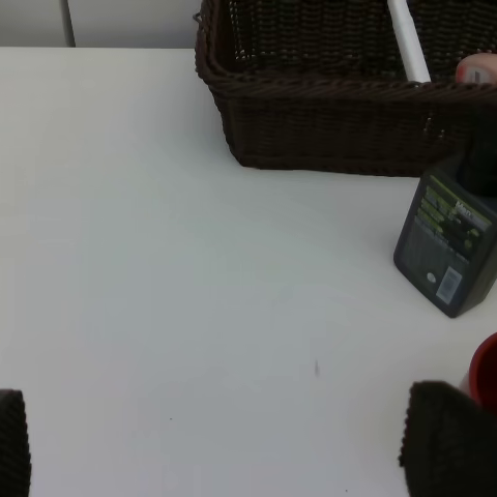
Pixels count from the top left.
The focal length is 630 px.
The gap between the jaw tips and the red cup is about 11 inches.
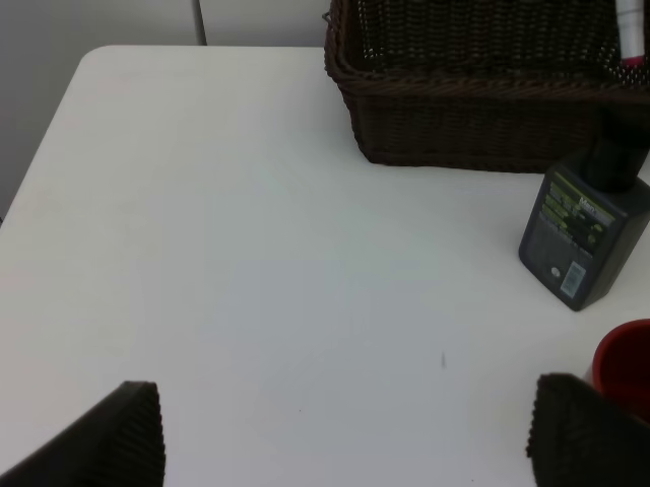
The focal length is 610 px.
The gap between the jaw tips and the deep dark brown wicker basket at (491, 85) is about 15 inches.
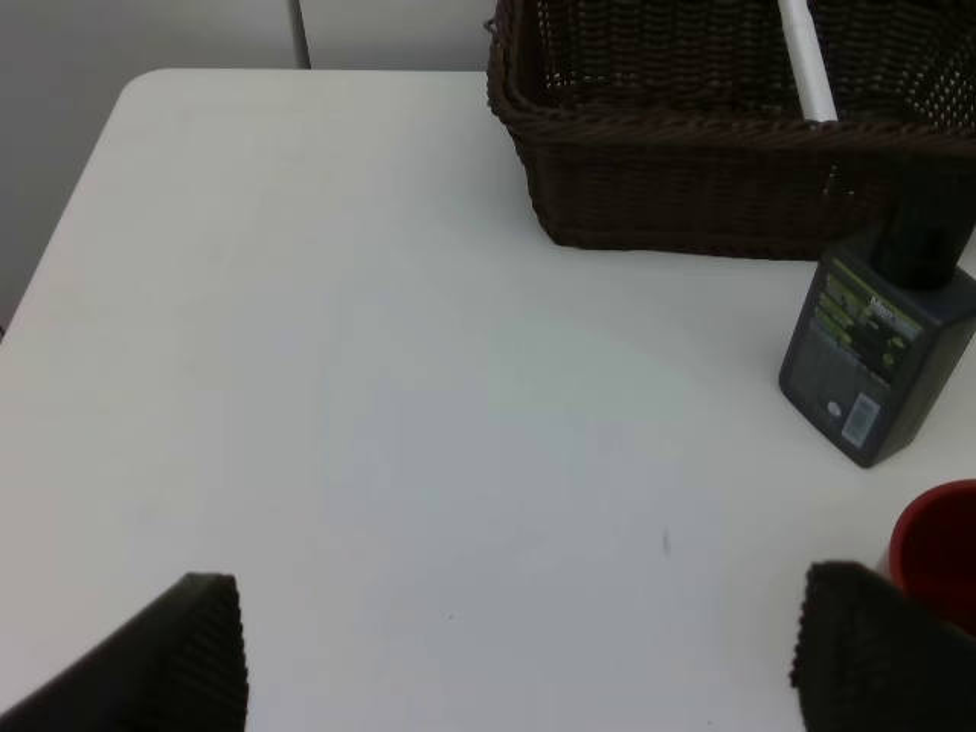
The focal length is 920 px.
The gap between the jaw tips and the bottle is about 13 inches.
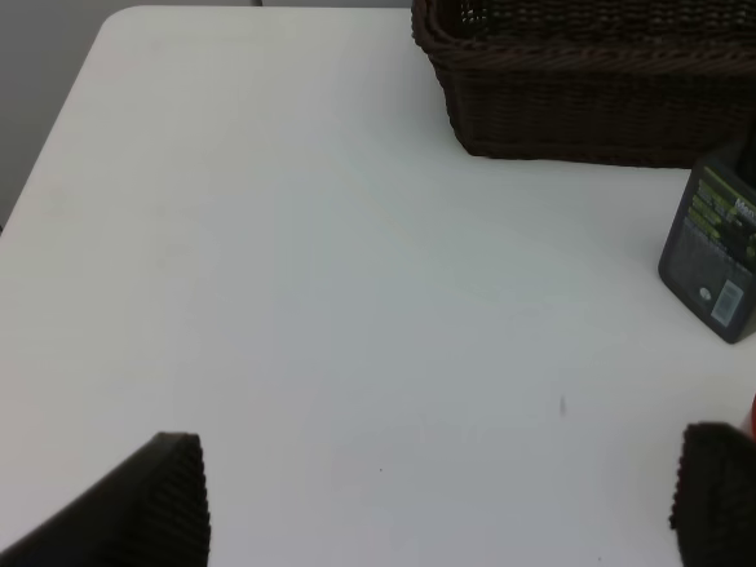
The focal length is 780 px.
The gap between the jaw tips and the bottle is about 13 inches.
